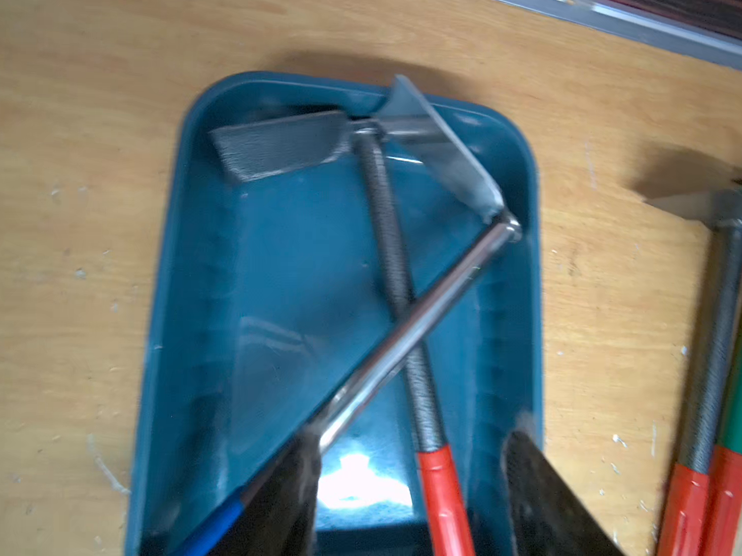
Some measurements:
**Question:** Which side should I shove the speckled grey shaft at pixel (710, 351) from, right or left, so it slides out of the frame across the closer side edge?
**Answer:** left

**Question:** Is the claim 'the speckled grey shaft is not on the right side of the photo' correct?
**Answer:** no

